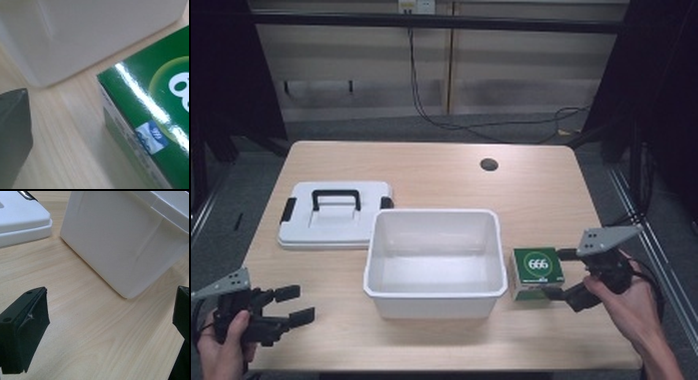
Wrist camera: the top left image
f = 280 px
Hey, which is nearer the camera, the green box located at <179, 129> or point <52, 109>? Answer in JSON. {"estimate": "green box located at <179, 129>"}
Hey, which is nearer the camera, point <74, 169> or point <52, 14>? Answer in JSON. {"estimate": "point <52, 14>"}
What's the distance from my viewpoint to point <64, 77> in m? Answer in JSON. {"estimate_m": 0.234}
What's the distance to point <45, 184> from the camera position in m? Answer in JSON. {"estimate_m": 0.206}
